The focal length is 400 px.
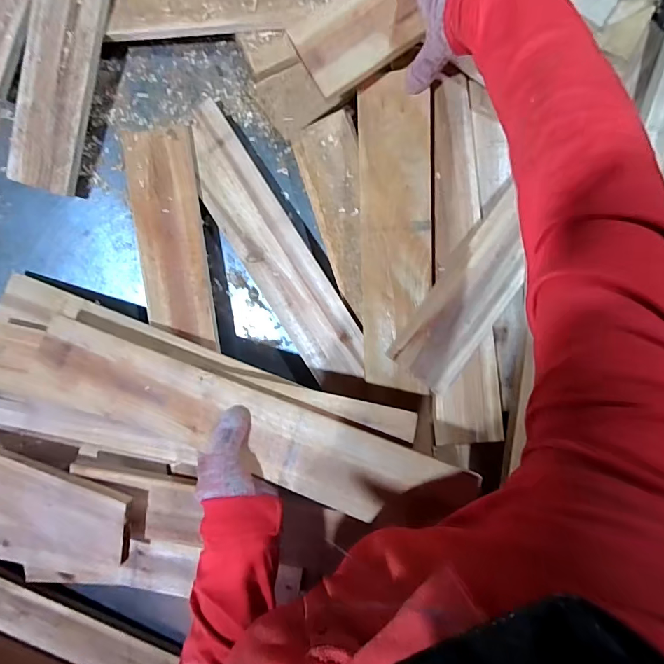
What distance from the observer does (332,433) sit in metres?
0.402

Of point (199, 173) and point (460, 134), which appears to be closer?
point (460, 134)

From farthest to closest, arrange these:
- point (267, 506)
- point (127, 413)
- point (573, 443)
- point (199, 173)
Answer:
point (199, 173)
point (127, 413)
point (267, 506)
point (573, 443)

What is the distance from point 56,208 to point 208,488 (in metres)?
0.421

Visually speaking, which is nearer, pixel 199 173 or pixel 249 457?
pixel 249 457

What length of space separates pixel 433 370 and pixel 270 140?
0.350 metres

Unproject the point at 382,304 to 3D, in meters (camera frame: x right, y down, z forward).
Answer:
(0.058, -0.032, 0.462)

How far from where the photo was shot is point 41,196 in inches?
20.74

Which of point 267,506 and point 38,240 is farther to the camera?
point 38,240

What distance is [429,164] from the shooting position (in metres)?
0.436

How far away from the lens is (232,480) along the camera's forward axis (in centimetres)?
37.7

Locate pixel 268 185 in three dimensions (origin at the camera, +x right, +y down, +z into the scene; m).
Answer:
(-0.081, -0.187, 0.510)

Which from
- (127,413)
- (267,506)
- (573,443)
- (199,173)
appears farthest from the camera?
(199,173)

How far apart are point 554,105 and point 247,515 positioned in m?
0.404

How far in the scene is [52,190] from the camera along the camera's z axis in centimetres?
49.6

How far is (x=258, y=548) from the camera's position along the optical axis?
0.367 m

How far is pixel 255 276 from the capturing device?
1.644ft

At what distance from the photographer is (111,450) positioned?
52.4 cm

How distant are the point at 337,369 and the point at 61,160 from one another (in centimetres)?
42.0

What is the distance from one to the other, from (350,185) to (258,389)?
0.260 metres

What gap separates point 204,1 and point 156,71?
101 millimetres

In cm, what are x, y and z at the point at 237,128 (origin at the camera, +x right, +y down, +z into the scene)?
(-12.1, -25.9, 51.0)

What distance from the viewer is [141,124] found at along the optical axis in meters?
0.513
